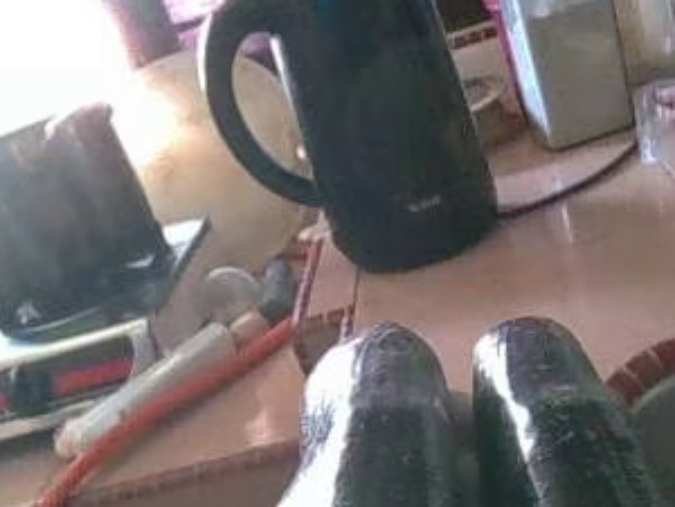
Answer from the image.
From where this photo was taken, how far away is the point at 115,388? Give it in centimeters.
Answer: ~84.1 centimetres
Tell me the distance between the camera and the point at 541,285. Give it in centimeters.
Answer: ~63.5 centimetres
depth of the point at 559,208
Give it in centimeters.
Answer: ~75.4 centimetres
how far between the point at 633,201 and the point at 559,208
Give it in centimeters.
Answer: ~6.3 centimetres
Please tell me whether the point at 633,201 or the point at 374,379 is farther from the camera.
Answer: the point at 633,201
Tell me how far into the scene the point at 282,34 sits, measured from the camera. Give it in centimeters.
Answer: ~73.3 centimetres
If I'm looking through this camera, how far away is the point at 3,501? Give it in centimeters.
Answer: ~77.7 centimetres
